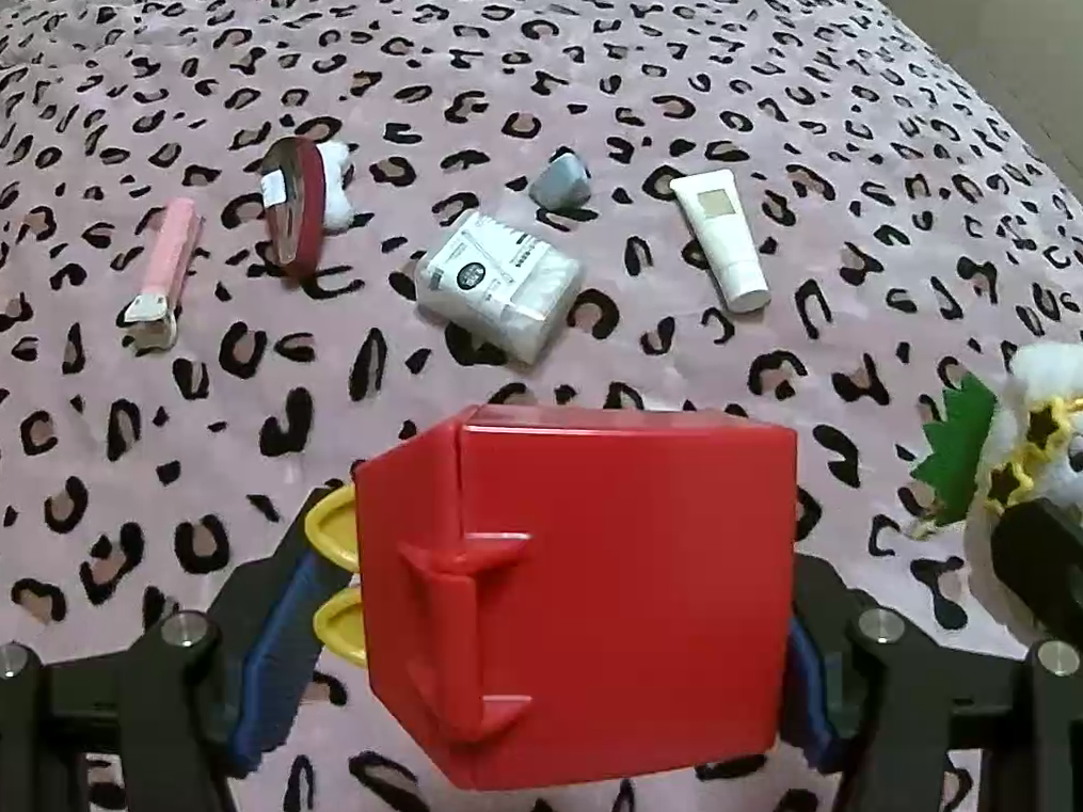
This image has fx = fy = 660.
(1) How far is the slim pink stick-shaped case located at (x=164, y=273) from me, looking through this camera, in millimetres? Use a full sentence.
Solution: From the viewpoint of this photo, the slim pink stick-shaped case located at (x=164, y=273) is 362 mm away.
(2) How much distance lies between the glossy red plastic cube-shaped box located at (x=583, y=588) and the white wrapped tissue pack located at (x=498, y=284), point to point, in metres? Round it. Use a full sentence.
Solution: The glossy red plastic cube-shaped box located at (x=583, y=588) and the white wrapped tissue pack located at (x=498, y=284) sit about 0.28 m from each other.
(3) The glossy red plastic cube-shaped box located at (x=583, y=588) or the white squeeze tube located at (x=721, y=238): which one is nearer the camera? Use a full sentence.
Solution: Of the glossy red plastic cube-shaped box located at (x=583, y=588) and the white squeeze tube located at (x=721, y=238), the camera is closer to the glossy red plastic cube-shaped box.
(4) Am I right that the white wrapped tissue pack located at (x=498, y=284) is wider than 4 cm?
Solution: yes
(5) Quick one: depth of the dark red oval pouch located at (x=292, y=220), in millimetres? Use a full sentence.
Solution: The dark red oval pouch located at (x=292, y=220) appears at a camera distance of 386 mm.
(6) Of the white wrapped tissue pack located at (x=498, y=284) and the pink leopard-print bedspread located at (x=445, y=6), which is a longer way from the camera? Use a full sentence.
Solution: As for the white wrapped tissue pack located at (x=498, y=284) and the pink leopard-print bedspread located at (x=445, y=6), the farther away is the pink leopard-print bedspread.
